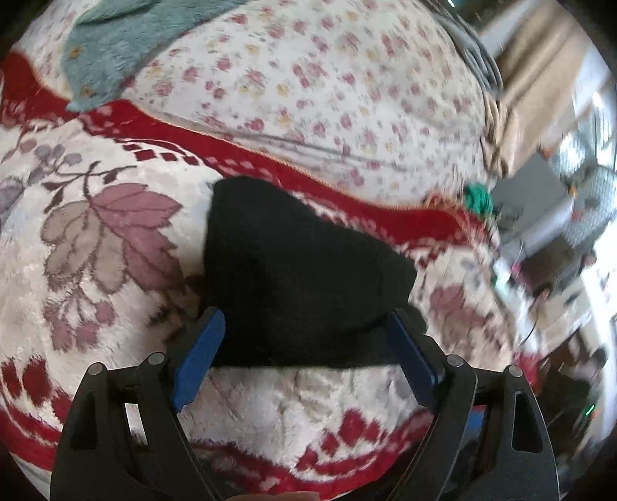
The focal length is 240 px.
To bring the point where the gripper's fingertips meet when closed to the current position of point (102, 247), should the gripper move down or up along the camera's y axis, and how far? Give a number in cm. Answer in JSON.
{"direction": "up", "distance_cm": 3.8}

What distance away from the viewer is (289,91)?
360 mm

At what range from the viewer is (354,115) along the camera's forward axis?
42.4 centimetres

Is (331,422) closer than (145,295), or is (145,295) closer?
(145,295)

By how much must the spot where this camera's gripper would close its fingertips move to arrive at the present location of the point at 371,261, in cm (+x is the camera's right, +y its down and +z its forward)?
(6.2, -2.6, 8.8)

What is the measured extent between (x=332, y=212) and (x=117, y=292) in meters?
0.332

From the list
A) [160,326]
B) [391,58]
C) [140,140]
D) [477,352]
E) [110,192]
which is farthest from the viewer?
[391,58]

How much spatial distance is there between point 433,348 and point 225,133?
1.384ft

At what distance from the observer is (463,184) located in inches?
23.69

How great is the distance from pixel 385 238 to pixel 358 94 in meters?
0.316

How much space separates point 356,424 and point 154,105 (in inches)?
21.00

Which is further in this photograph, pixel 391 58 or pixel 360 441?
pixel 391 58

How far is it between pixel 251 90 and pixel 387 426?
1.725 ft

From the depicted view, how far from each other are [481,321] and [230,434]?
46.0 cm

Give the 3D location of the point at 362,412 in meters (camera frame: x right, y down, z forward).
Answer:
(0.056, 0.158, 0.191)

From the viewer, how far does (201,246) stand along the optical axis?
203mm

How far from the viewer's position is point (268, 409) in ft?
0.503

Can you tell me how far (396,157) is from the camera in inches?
19.25

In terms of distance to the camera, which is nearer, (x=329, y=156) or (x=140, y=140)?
(x=140, y=140)

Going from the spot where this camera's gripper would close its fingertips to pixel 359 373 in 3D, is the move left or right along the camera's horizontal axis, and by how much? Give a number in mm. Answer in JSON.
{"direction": "right", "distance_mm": 54}

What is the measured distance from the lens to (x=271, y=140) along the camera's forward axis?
1.292 feet

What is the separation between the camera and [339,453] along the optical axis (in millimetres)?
157

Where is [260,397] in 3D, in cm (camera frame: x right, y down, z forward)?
(-3.4, 11.1, 15.5)

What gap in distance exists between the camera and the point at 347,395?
0.195 metres

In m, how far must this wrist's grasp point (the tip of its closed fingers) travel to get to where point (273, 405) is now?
0.092

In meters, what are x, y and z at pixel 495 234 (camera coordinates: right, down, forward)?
(0.633, -0.058, 0.604)

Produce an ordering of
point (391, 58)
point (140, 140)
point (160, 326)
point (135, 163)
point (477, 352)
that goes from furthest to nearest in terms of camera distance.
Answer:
point (391, 58) > point (477, 352) > point (140, 140) > point (135, 163) > point (160, 326)
